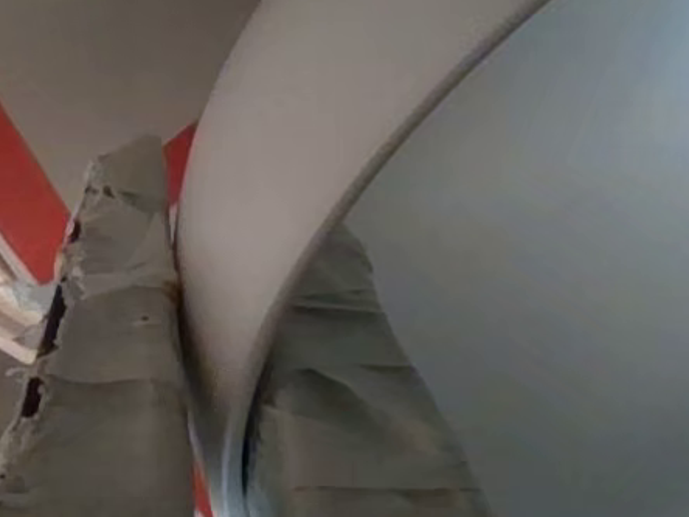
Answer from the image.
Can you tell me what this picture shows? It is a close-up of two worn, grey-wrapped gripper fingers on either side of a large, smooth, pale curved object, with some red visible in the background.
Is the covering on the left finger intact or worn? It is worn, with ragged, torn edges and dark gaps along its left side.
How far back from the lens is the spot at pixel <447, 250>? Somewhere near 18.0 cm.
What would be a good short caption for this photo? Gripper holding a curved rim
